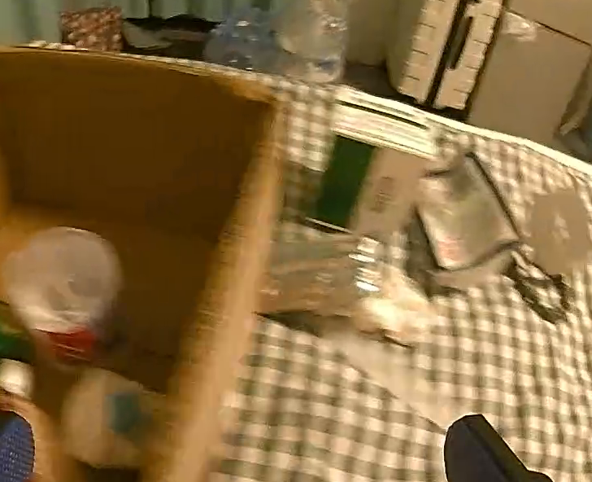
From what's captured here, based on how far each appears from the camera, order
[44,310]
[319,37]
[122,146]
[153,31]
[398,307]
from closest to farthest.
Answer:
1. [44,310]
2. [122,146]
3. [398,307]
4. [319,37]
5. [153,31]

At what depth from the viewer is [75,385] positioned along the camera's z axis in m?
0.287

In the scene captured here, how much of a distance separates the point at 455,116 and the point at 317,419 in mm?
1765

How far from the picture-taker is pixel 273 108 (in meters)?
0.275

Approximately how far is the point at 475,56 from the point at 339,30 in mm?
512

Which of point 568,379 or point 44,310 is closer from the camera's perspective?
point 44,310

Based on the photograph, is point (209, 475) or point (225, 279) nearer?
point (225, 279)

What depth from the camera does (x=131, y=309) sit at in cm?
33.2

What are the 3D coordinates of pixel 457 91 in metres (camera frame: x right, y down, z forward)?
(0.611, -0.558, 1.751)

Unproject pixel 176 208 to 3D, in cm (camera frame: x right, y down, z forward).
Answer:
(-8.7, -2.4, 35.6)

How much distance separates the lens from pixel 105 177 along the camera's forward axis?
347mm

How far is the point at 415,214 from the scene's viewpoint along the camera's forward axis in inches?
17.36

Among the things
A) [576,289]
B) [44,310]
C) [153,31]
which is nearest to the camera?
[44,310]

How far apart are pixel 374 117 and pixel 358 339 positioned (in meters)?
0.169

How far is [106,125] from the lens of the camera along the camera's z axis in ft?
1.031

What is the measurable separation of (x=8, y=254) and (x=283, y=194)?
236mm

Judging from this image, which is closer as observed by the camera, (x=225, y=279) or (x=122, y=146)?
(x=225, y=279)

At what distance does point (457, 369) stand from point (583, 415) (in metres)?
0.126

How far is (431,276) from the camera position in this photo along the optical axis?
0.407 meters

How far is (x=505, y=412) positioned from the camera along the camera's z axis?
337mm

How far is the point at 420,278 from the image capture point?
1.334ft

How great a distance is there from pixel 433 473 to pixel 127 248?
0.273m

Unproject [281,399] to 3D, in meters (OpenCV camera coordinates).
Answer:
(-0.008, 0.102, 0.313)
